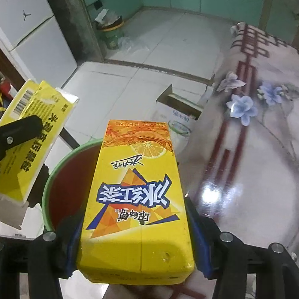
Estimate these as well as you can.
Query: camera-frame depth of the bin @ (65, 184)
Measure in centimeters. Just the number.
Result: 38.1
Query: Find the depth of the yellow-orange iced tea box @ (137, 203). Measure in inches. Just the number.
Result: 3.9
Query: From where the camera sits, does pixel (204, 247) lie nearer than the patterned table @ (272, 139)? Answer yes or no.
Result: Yes.
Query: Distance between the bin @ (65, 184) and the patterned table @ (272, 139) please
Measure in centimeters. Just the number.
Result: 42.2
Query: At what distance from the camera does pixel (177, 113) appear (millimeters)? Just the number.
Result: 981
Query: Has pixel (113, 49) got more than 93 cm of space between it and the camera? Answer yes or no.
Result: Yes.
